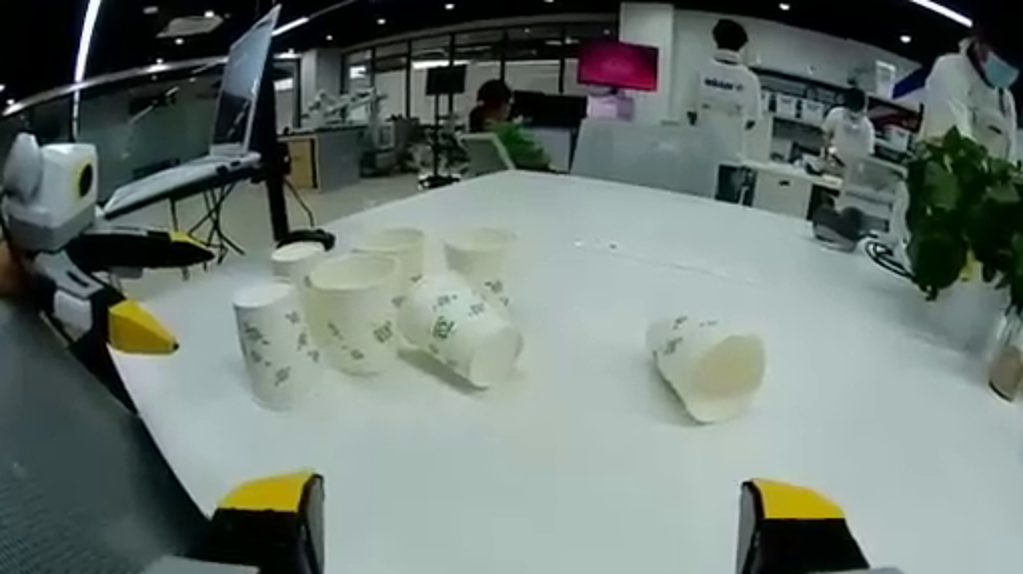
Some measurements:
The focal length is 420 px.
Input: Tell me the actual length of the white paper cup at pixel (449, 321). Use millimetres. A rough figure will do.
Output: 101 millimeters.
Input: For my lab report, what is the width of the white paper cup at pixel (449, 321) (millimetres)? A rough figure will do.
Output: 59 millimeters.
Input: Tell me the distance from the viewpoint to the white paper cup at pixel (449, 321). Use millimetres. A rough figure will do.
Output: 314 millimeters.
